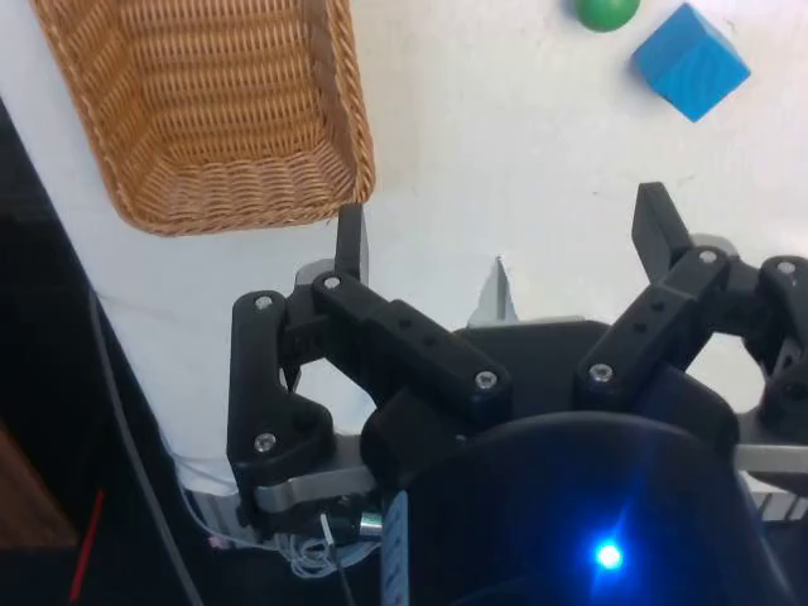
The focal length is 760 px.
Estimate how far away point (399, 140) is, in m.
0.61
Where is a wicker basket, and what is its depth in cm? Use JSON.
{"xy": [220, 106], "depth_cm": 56.6}
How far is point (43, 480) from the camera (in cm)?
112.7
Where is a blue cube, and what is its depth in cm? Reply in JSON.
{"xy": [688, 62], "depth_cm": 51.5}
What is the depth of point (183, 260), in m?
0.69
